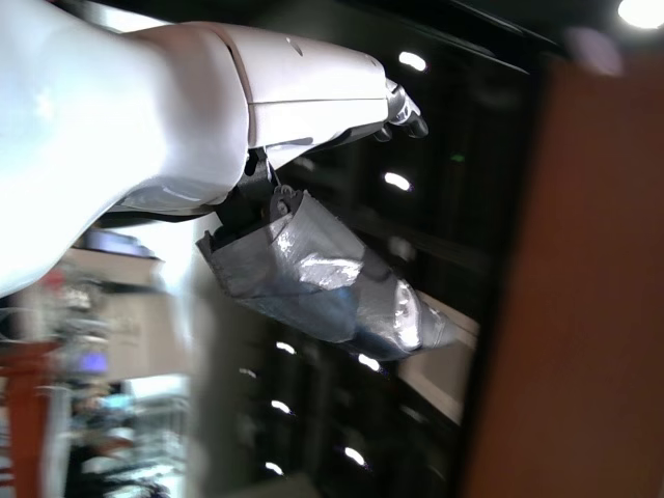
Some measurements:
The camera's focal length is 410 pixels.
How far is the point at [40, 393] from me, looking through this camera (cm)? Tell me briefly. Approximately 118.2 cm.
